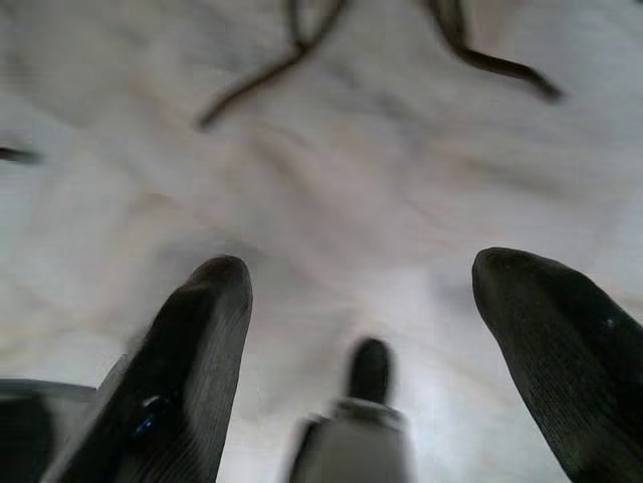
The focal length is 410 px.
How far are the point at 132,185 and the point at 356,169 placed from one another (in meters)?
0.423

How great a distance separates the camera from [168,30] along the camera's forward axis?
0.806 m

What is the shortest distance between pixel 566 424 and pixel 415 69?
80.0 centimetres

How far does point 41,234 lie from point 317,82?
59.9 cm

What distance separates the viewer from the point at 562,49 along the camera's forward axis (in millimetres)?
761

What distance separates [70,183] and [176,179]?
0.209 m

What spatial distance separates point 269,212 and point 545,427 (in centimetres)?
67.2

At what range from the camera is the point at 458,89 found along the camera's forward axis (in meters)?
0.759

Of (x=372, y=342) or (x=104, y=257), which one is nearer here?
(x=372, y=342)

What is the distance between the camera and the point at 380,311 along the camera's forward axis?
0.625 metres

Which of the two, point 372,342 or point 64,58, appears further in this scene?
point 64,58

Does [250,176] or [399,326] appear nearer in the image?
[399,326]

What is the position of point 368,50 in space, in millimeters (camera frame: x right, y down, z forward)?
(89, -366, 784)

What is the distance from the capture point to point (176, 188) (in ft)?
2.478

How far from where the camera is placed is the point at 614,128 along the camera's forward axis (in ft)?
2.406

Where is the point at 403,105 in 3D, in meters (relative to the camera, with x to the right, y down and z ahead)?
(0.153, -0.252, 0.759)

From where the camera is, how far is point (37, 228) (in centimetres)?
76.4

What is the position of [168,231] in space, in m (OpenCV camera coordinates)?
(-0.284, -0.014, 0.745)

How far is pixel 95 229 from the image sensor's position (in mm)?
757

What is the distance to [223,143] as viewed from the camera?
76.0 cm

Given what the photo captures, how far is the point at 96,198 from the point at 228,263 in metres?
0.782
